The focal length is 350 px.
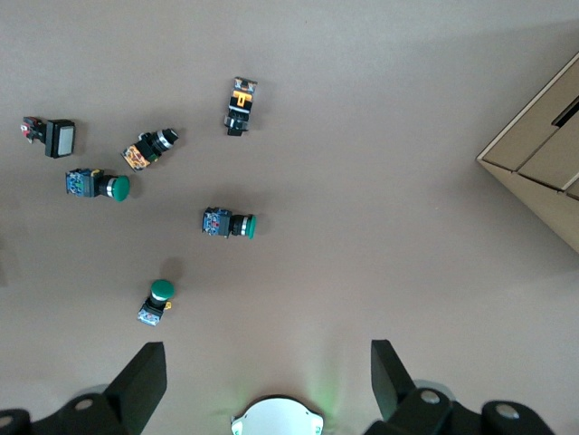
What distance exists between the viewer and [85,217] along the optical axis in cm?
54.6

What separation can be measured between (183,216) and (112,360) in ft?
1.104

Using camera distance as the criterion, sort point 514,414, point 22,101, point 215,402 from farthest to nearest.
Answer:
point 215,402
point 22,101
point 514,414

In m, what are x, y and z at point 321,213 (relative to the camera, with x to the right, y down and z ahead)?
(0.047, -0.009, 0.555)

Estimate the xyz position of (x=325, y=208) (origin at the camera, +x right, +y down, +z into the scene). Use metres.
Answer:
(0.053, -0.016, 0.553)

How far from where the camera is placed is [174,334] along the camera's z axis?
0.637 metres

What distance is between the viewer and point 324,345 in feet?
2.155

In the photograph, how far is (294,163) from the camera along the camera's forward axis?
0.524m

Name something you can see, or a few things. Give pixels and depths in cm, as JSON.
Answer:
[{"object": "green-capped push-buttons", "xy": [230, 225], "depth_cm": 53.4}]

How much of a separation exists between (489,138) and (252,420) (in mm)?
656

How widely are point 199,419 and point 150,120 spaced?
0.600 metres

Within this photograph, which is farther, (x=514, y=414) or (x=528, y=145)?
(x=528, y=145)

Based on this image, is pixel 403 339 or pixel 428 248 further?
pixel 403 339

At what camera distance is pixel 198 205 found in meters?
0.543

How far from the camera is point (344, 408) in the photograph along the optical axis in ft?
2.367

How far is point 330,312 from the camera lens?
628mm

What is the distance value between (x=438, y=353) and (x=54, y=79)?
78.1 cm

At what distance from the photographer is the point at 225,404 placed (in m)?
0.708
